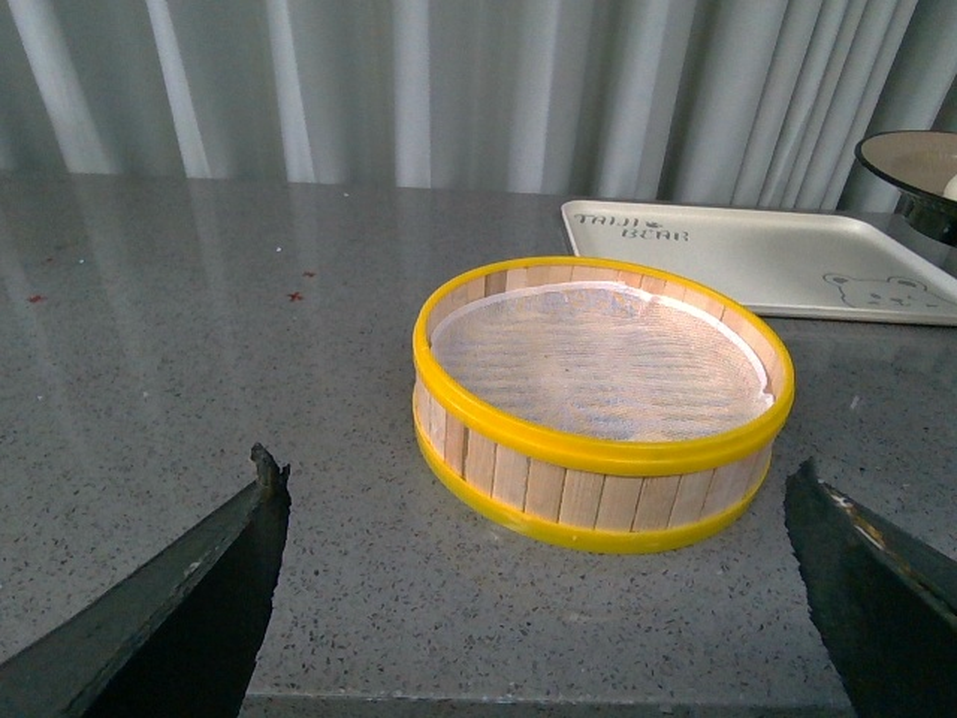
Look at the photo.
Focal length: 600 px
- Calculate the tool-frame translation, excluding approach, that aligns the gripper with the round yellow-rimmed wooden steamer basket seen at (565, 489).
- Right: 3.3cm and down: 12.0cm
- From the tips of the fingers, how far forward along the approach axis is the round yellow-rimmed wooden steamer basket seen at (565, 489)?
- 13.6cm
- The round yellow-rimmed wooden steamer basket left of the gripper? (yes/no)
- No
